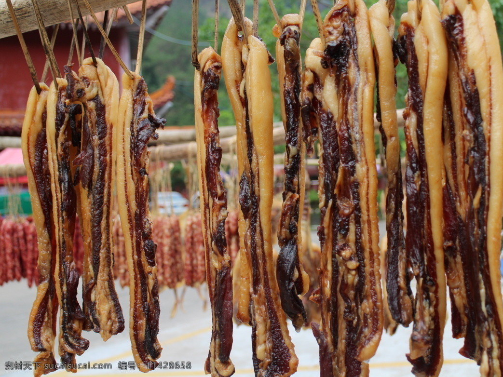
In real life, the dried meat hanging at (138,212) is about 374mm long.
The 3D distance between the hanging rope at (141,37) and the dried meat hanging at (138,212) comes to 181mm.
